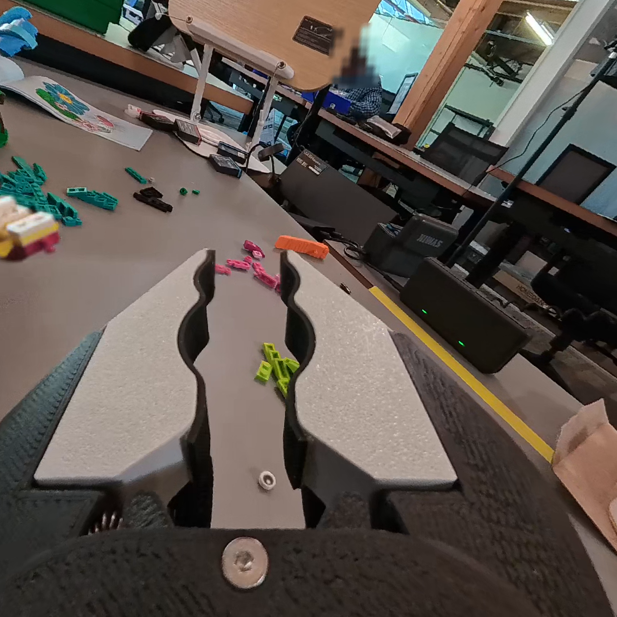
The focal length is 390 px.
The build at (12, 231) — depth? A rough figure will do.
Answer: 14 centimeters
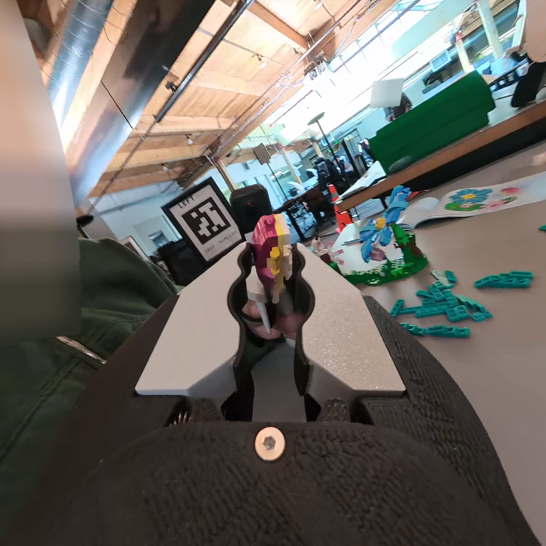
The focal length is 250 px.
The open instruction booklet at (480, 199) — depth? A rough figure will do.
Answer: 45 centimeters
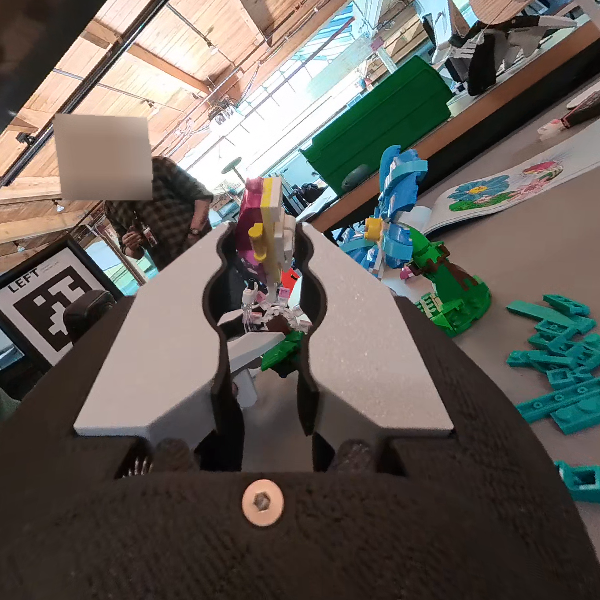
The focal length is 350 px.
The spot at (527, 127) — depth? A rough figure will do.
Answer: 55 centimeters
